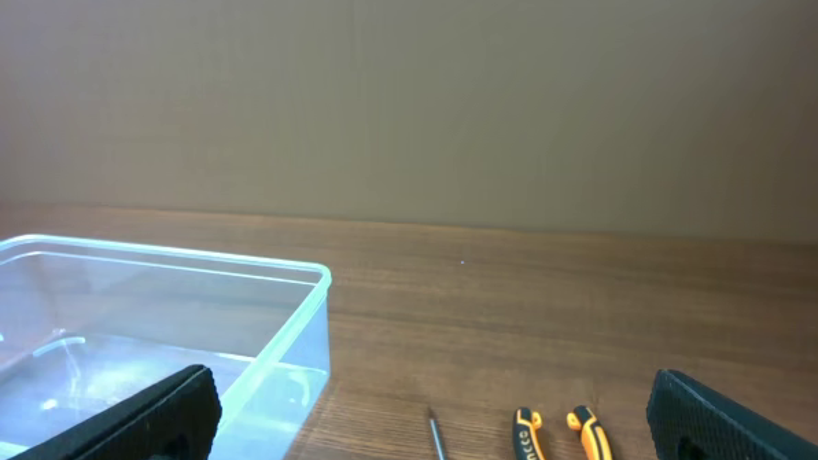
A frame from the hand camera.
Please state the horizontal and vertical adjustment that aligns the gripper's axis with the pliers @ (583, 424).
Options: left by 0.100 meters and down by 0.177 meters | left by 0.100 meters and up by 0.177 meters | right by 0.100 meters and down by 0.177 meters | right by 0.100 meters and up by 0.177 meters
right by 0.100 meters and down by 0.177 meters
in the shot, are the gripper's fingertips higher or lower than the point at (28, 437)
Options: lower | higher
higher
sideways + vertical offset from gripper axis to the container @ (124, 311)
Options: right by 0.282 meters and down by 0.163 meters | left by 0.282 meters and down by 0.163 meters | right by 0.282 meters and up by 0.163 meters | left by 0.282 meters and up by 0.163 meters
left by 0.282 meters and down by 0.163 meters
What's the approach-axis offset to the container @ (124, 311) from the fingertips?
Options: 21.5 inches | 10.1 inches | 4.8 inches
10.1 inches
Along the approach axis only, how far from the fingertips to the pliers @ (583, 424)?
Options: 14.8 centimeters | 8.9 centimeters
14.8 centimeters
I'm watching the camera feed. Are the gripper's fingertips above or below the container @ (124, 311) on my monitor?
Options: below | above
below
